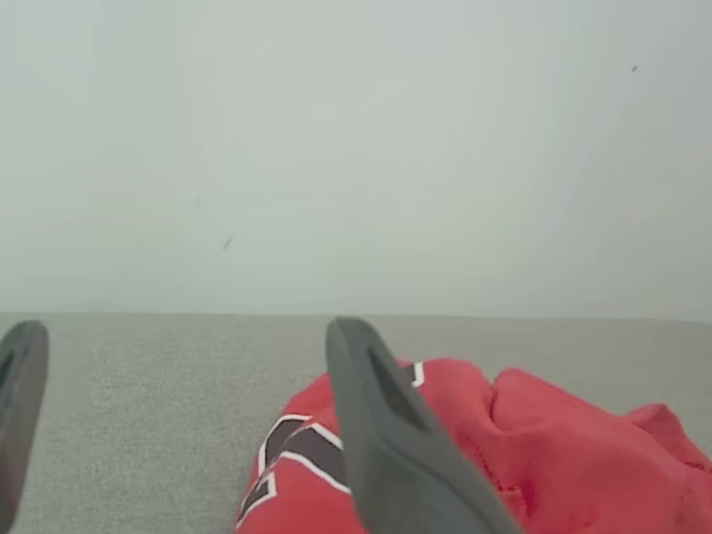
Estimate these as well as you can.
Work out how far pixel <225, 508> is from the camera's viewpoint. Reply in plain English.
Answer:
The range from the camera to pixel <225, 508> is 28.2 cm.
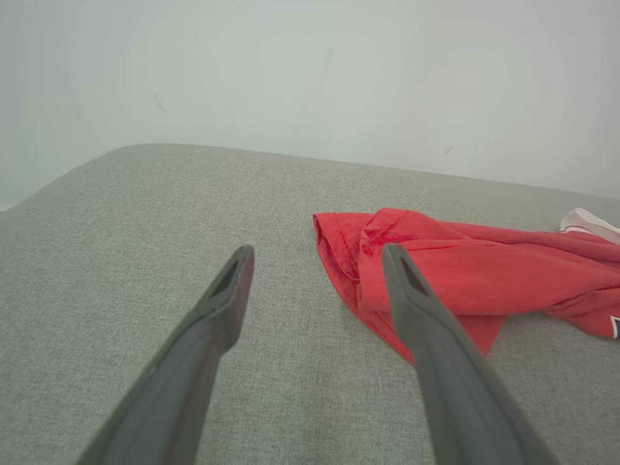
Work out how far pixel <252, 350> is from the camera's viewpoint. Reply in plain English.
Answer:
The range from the camera to pixel <252, 350> is 19.8 cm.
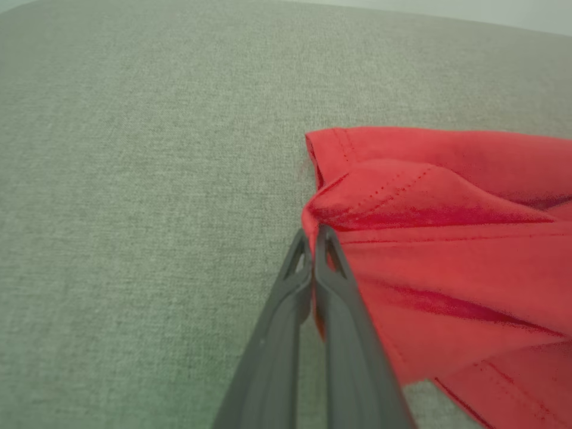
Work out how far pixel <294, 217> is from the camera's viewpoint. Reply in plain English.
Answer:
The range from the camera to pixel <294, 217> is 13.2 cm.
